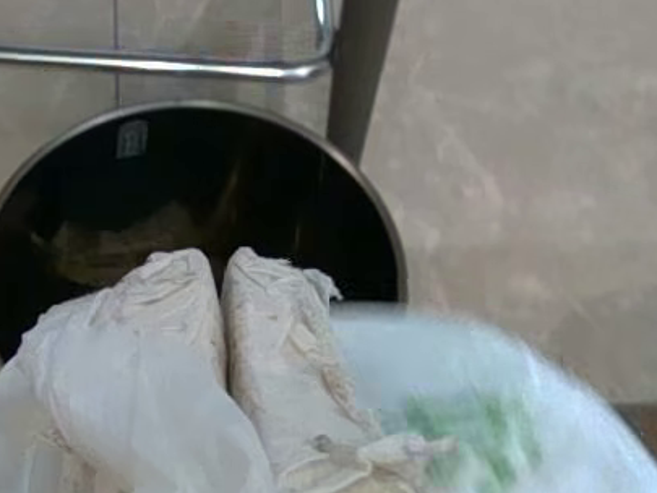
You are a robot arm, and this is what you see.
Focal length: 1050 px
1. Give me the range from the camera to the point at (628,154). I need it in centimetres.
about 97.2 centimetres
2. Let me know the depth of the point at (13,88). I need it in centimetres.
about 92.9 centimetres
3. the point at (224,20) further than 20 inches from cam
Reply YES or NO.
YES
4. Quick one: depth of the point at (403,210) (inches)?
about 35.7 inches
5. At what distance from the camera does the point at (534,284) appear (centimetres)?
about 88.2 centimetres
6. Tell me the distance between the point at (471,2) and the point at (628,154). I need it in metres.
about 0.211 metres
